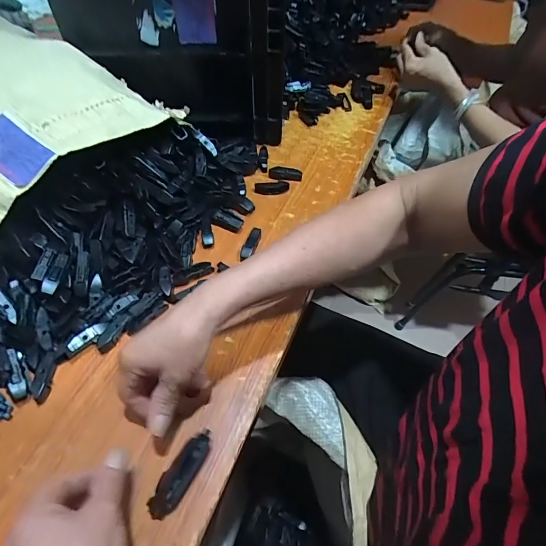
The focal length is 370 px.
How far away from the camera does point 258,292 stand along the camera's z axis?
335mm

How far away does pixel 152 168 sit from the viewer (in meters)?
0.495

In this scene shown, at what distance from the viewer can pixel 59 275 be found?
40.2cm

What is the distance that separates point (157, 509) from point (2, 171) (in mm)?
371

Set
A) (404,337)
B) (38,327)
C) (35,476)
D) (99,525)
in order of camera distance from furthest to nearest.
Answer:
(404,337) > (38,327) > (35,476) > (99,525)

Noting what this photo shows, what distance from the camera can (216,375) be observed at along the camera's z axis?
40.2 cm

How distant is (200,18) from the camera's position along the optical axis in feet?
1.638

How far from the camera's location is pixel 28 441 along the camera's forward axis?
0.361 m

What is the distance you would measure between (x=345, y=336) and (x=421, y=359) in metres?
0.110

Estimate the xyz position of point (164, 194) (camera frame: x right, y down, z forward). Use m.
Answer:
(-0.140, -0.102, 0.476)

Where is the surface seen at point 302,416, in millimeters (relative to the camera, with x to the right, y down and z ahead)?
(38, 184, 472)

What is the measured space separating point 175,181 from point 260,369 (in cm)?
27.9

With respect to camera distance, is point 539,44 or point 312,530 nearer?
point 539,44

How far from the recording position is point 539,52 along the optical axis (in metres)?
0.581

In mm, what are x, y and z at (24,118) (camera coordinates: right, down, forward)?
(-282, -176, 420)

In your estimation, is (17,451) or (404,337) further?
(404,337)

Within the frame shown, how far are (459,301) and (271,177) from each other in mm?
864

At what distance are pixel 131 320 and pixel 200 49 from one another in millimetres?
377

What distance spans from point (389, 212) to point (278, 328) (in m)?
0.188

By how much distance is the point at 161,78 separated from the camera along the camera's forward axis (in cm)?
54.5

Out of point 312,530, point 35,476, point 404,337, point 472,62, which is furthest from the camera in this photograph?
point 404,337

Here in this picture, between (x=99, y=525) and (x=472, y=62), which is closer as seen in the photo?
(x=99, y=525)

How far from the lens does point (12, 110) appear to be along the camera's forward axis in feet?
1.386
